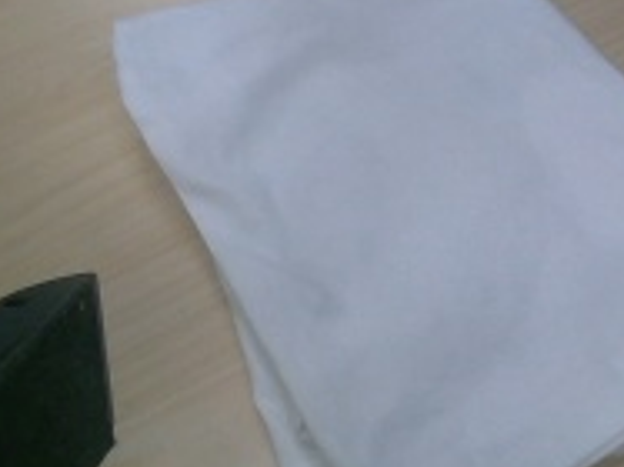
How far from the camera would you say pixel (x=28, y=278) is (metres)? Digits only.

0.255

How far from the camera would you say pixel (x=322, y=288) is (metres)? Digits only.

0.227

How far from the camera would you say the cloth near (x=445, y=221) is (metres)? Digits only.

0.240

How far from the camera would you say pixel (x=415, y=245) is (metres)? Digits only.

0.235

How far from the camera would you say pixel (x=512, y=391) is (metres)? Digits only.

0.204

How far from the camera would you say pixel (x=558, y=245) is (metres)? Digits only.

0.230

